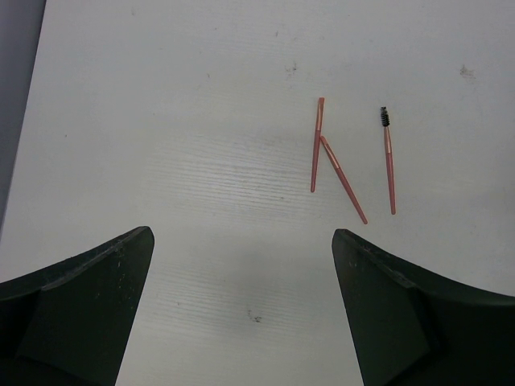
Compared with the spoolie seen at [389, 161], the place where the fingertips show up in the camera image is lower.
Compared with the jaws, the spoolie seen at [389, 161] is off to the right.
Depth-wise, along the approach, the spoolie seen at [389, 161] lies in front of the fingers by 16.5 cm.
